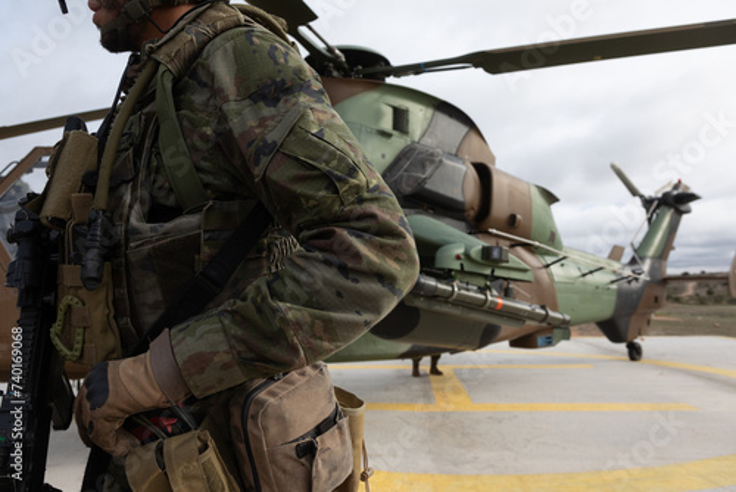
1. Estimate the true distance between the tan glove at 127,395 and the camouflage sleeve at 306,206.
The tan glove at 127,395 and the camouflage sleeve at 306,206 are 32.6 cm apart.
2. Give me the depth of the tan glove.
From the viewpoint of this photo, the tan glove is 71.4 cm away.
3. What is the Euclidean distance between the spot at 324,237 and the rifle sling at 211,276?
distance from the spot at 324,237 to the rifle sling at 211,276 is roughly 18.6 cm
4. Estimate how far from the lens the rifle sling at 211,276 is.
From the lens, the rifle sling at 211,276 is about 80.4 cm away.
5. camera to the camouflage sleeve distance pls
The distance between the camera and the camouflage sleeve comes out to 73.9 cm.
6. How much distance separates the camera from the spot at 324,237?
The depth of the spot at 324,237 is 73.5 cm.
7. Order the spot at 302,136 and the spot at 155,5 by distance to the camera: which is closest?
Between the spot at 302,136 and the spot at 155,5, the lens is nearest to the spot at 302,136.
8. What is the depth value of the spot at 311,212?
The range from the camera to the spot at 311,212 is 74.0 cm.
